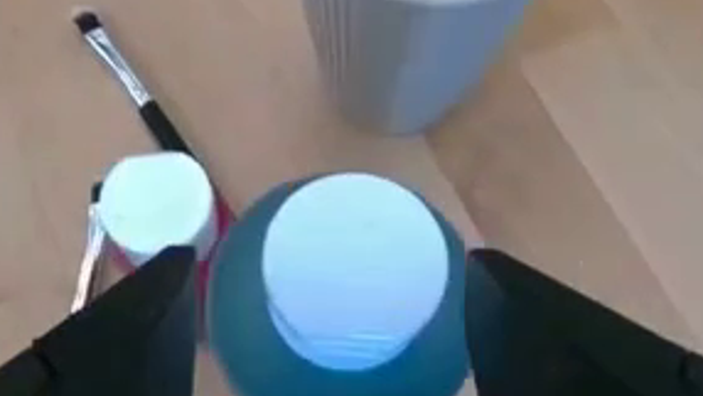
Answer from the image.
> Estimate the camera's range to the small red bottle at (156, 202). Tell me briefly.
From the viewpoint of this photo, the small red bottle at (156, 202) is 18.4 cm away.
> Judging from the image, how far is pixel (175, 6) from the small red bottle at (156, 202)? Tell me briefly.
The distance of pixel (175, 6) from the small red bottle at (156, 202) is about 15.7 cm.
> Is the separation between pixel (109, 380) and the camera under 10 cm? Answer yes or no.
Yes
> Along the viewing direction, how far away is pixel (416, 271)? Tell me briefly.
The camera sees pixel (416, 271) at a depth of 11.9 cm.
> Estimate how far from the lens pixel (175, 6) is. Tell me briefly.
Pixel (175, 6) has a depth from the camera of 31.7 cm.
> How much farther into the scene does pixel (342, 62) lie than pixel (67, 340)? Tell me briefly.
How much farther pixel (342, 62) is than pixel (67, 340) from the camera: 18.1 cm.
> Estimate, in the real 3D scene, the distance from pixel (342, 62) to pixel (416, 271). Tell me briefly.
The 3D distance between pixel (342, 62) and pixel (416, 271) comes to 14.7 cm.
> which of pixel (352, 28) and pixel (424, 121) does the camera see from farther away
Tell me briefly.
From the camera's viewpoint, the farther of pixel (352, 28) and pixel (424, 121) is pixel (424, 121).
